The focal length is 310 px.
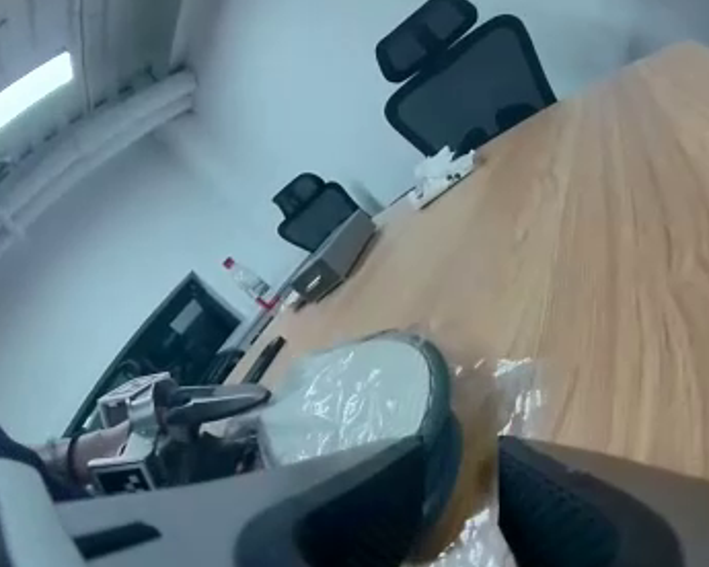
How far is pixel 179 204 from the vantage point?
2.832 m

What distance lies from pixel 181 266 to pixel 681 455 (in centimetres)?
321.2

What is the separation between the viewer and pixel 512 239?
9.05 inches

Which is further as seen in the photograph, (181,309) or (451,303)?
(181,309)

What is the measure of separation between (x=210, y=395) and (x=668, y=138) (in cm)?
47.3

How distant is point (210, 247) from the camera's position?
114.77 inches

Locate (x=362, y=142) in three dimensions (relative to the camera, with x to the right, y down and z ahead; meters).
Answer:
(0.020, -0.853, 1.842)

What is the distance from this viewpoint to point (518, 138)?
46.1 cm

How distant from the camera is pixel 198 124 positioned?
270.2cm

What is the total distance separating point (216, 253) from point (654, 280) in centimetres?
317.8

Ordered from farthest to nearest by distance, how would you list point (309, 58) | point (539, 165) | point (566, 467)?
point (309, 58)
point (539, 165)
point (566, 467)

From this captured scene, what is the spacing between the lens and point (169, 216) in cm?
279.0

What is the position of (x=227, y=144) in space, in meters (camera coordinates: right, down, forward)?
(-1.144, -1.174, 2.655)

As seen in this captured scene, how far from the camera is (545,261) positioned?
175mm

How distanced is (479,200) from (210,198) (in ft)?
10.050

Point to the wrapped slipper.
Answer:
(338, 393)

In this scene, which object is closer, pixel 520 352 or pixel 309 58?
pixel 520 352

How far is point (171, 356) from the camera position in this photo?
2775 mm
